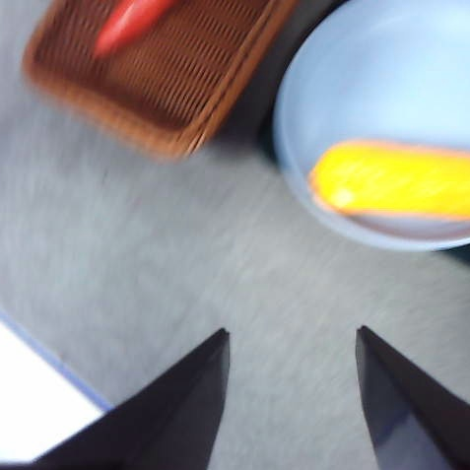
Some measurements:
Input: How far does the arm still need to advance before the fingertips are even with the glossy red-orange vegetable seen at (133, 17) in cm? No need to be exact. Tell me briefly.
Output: Around 31 cm forward.
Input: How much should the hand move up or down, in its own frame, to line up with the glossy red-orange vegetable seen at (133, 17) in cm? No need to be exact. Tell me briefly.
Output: Roughly 11 cm up.
